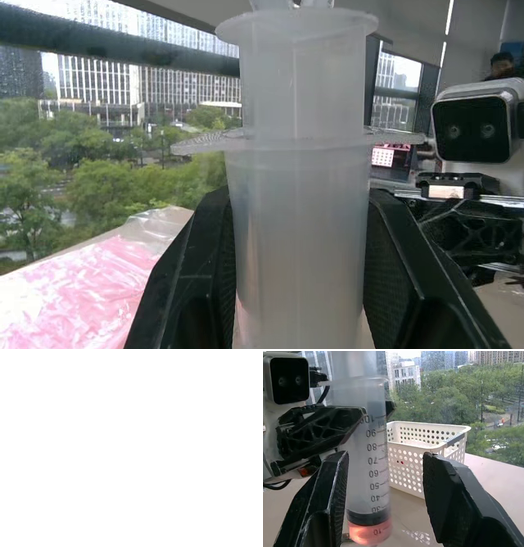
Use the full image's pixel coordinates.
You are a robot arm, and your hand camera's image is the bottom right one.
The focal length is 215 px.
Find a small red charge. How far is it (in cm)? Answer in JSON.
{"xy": [368, 530], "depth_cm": 18.8}
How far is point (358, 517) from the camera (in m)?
0.19
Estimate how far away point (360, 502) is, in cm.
18.0
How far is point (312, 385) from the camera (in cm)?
22.2
